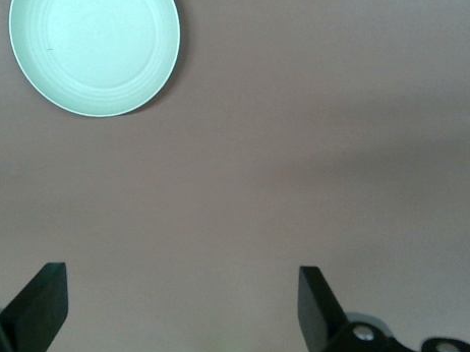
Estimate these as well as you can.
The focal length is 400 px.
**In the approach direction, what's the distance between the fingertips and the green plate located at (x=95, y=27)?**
39.3 cm

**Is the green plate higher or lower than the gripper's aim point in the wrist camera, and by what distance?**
up: 15.4 cm

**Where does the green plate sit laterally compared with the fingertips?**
left: 14.5 cm

